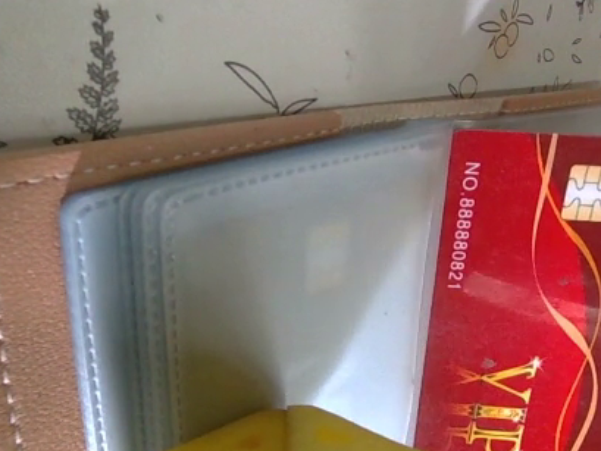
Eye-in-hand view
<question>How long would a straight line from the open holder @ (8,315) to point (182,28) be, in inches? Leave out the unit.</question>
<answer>1.6</answer>
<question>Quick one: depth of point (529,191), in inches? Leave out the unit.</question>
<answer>4.3</answer>
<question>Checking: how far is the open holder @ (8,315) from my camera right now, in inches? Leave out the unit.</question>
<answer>2.5</answer>
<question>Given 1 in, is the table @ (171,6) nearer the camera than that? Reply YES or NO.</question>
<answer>NO.</answer>
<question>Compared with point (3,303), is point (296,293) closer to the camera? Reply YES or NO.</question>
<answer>NO.</answer>
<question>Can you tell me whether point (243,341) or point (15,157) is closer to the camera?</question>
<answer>point (15,157)</answer>
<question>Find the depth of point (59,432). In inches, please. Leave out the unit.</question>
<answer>2.9</answer>
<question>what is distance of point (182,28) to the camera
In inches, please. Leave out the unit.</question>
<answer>2.9</answer>
